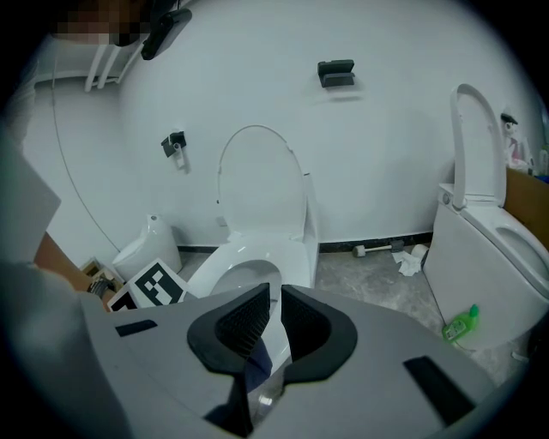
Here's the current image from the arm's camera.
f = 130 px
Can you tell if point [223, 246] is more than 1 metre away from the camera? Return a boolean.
false
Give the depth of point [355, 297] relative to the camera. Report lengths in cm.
roughly 55.0 centimetres
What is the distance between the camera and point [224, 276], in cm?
roughly 38.7 centimetres
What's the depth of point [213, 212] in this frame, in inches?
roughly 39.1 inches
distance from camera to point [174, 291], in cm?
roughly 12.1 centimetres
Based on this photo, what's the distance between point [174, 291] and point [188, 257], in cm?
roughly 146.6 centimetres
